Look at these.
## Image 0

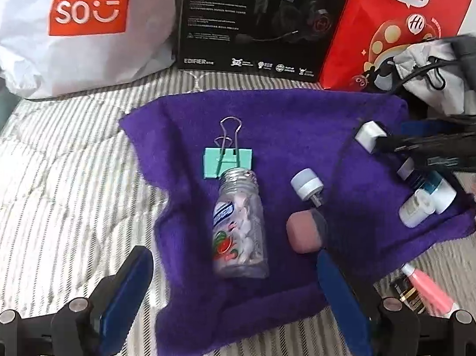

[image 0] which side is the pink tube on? right
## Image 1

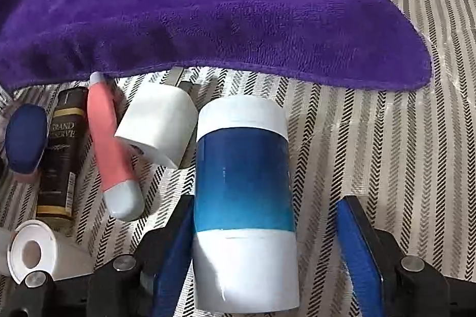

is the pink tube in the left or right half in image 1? left
